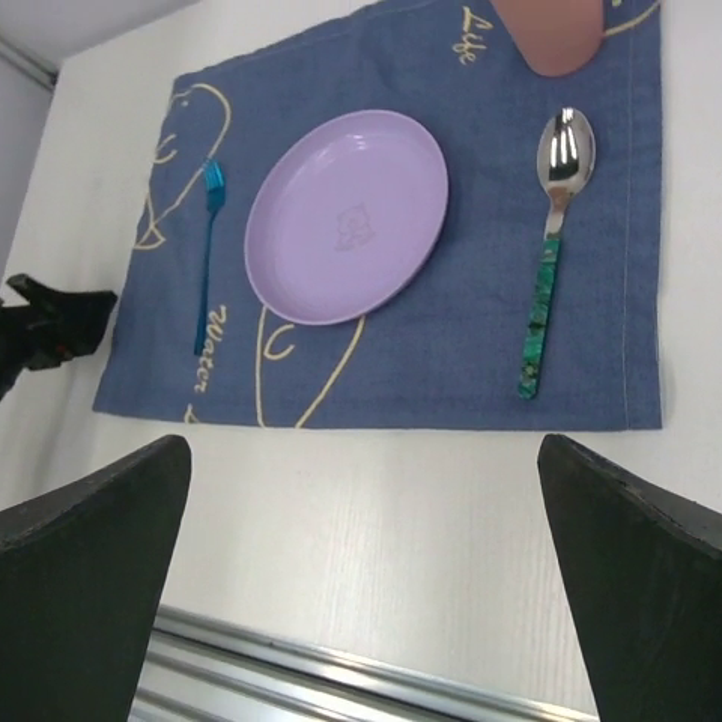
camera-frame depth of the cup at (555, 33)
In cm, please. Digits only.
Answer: 41.6
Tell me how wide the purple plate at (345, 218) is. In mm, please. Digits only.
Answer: 199
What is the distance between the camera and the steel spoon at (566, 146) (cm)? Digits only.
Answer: 41.5
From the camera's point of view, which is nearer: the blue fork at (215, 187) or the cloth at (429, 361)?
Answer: cloth
